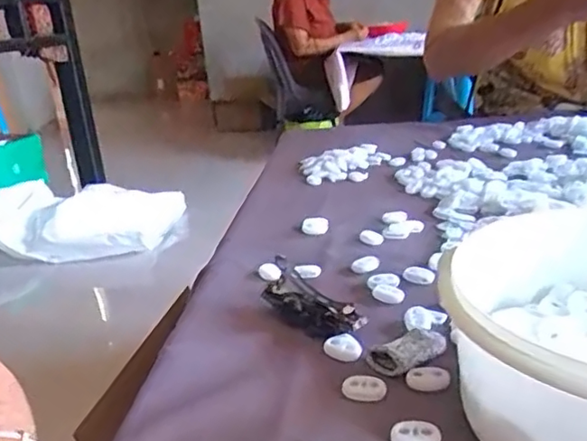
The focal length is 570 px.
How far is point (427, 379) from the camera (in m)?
0.297
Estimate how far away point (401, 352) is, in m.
0.318
